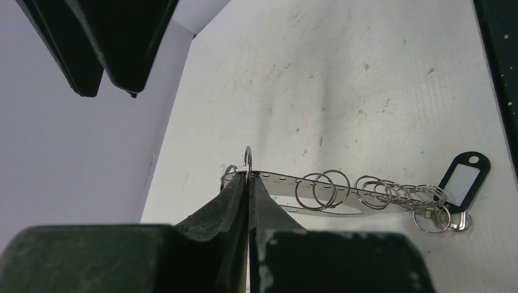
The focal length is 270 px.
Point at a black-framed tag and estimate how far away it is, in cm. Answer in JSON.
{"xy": [468, 170], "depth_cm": 19.0}
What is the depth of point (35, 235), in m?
0.033
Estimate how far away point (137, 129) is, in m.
0.747
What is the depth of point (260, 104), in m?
0.429
